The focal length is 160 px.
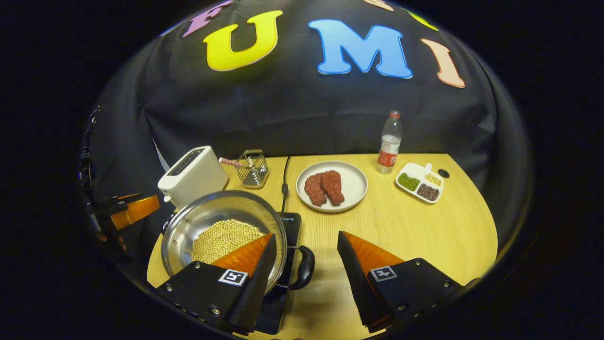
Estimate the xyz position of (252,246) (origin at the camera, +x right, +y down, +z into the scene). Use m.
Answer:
(-0.045, 0.074, 0.116)

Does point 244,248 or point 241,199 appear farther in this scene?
point 241,199

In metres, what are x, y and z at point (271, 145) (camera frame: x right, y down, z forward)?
(-0.125, -0.128, 0.586)

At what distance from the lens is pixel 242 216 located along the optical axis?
0.893ft

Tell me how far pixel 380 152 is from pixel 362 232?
0.29 m

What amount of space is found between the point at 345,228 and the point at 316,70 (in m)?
0.54

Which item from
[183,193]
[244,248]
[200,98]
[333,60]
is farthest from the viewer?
[200,98]

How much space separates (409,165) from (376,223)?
0.29m

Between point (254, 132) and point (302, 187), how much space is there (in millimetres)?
301

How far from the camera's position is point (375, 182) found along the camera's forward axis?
438 mm

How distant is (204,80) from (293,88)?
1.151 ft

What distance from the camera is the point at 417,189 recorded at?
0.35 metres

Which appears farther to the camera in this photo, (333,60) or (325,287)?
(333,60)

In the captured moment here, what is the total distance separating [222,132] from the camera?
0.52 metres

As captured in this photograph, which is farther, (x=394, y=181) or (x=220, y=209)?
(x=394, y=181)

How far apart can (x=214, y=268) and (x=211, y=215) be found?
246 mm

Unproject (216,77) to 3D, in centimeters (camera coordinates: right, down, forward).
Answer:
(-31.1, -39.4, 37.2)

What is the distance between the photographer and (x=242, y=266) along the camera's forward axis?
0.277ft

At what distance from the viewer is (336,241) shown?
31.5 cm

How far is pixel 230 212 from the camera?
277 millimetres

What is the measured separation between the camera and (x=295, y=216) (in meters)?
0.31

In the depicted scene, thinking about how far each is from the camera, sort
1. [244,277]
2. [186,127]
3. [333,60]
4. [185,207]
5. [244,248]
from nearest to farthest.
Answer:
[244,277], [244,248], [185,207], [333,60], [186,127]

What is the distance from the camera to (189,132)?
1.667ft
